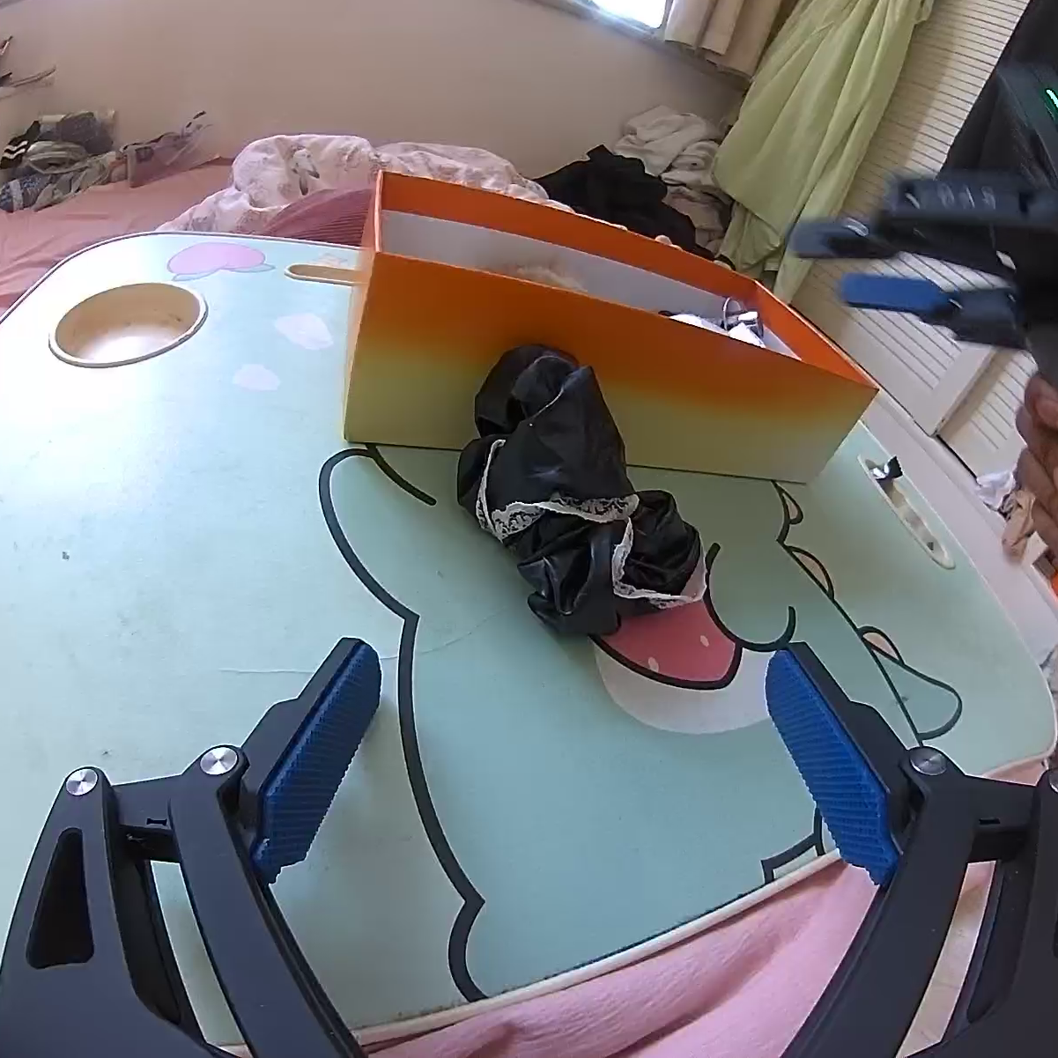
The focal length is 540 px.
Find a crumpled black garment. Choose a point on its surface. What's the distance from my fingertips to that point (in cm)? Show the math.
Where the fingertips would meet: at (572, 668), depth ≈ 13.1 cm
Crumpled black garment: at (565, 487), depth ≈ 15.1 cm
Forward = object depth - fingertip depth = 15.1 - 13.1 = 2.0 cm
Right of the fingertips ≈ -0.2 cm
Down from the fingertips ≈ -4.6 cm
Straight-line distance = √(forward² + right² + down²) = √(2.0² + (-0.2)² + (-4.6)²) = 5.0 cm
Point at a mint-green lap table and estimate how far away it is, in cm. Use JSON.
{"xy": [134, 548], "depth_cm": 11.4}
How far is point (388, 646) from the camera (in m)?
0.13
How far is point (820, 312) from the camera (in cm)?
107.0
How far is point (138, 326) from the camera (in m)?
0.18
